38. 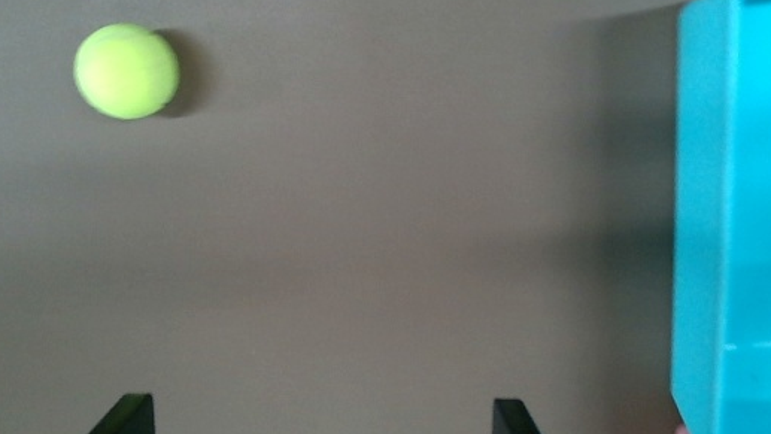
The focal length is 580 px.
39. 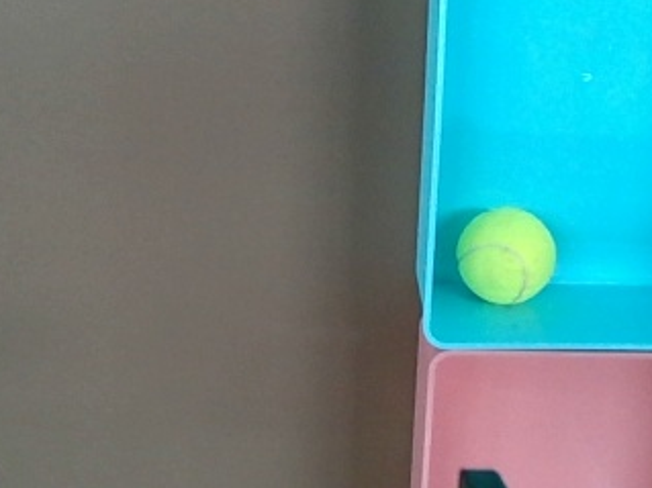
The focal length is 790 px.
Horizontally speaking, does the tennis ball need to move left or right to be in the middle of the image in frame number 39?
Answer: Left.
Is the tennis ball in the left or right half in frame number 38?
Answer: Left.
